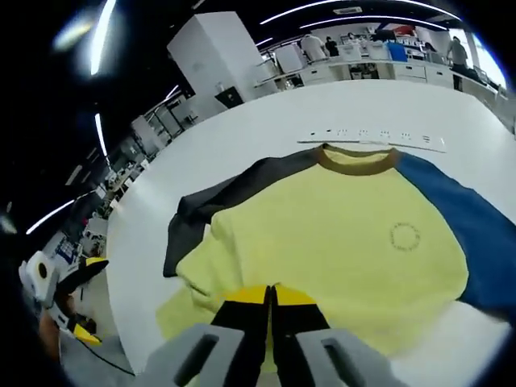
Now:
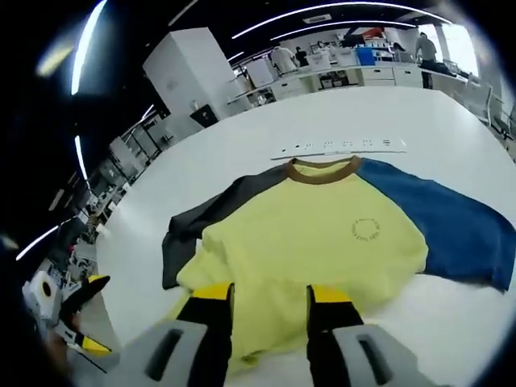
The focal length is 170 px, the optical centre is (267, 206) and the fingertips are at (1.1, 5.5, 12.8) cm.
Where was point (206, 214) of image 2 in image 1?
[219, 197]
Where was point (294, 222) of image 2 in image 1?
[322, 217]
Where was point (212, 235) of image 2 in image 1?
[222, 221]
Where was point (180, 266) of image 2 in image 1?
[184, 253]
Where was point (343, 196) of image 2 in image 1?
[379, 193]
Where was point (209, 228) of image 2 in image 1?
[220, 213]
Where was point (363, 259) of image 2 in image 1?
[399, 274]
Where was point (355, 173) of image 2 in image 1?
[394, 168]
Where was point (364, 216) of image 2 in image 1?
[403, 221]
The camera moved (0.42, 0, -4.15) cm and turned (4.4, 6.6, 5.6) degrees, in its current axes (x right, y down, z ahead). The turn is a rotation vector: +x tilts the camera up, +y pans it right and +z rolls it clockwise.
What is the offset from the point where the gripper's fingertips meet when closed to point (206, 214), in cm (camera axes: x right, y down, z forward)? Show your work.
In image 1: (219, 197)
Lens distortion: small
Corrected for the turn = (219, 197) rotated by (-4.4, -6.6, -5.6) degrees = (197, 216)
Disparity in x = 197 - 206 = -9 px, too small to triangulate
Estimated depth ~ 31.2 cm
Right of the camera ~ -11.7 cm
Down from the camera ~ 1.6 cm
Offset = (right, down, depth) - fingertips = (-11.7, 1.6, 31.2) - (1.1, 5.5, 12.8) = (-12.8, -3.9, 18.4) cm
Would closing now pinch that exact spot? no
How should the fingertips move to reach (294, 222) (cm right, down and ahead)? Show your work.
In image 1: (322, 217)
Lens distortion: small
Corrected for the turn = (322, 217) rotated by (-4.4, -6.6, -5.6) degrees = (303, 225)
Disparity in x = 303 - 294 = 9 px, too small to triangulate
Estimated depth ~ 23.1 cm
Right of the camera = (x - centre x) * depth / focal length = (294 - 267) * 23.1 / 170 = 3.7 cm
Down from the camera = (y - centre y) * depth / focal length = (222 - 206) * 23.1 / 170 = 2.2 cm
Offset = (right, down, depth) - fingertips = (3.7, 2.2, 23.1) - (1.1, 5.5, 12.8) = (2.6, -3.3, 10.3) cm
Would closing now pinch that exact spot? no
